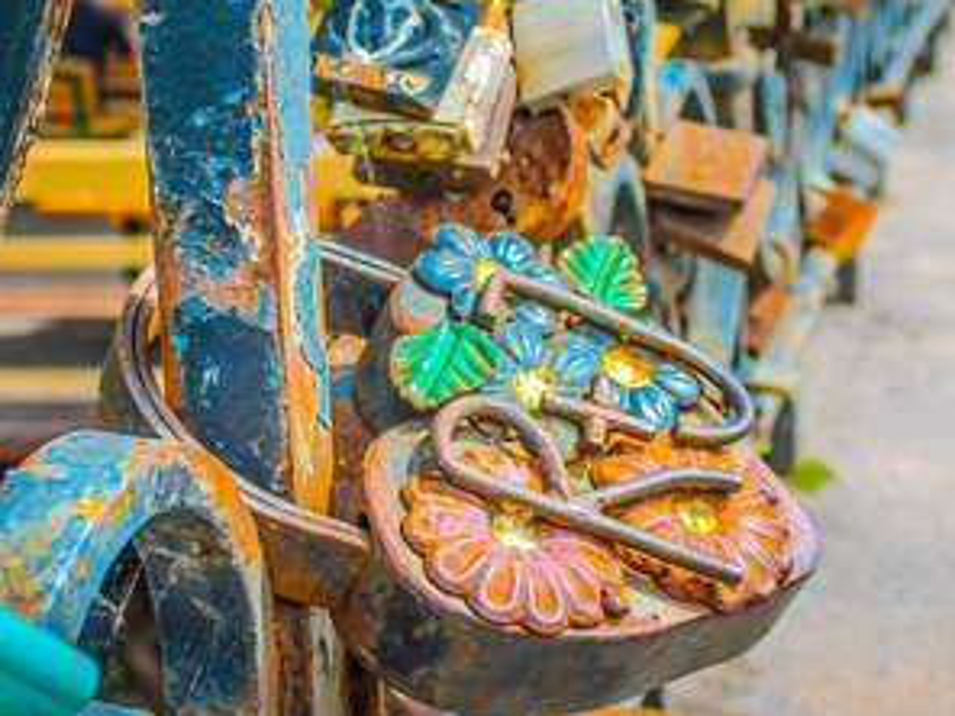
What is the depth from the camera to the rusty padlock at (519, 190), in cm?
68.3
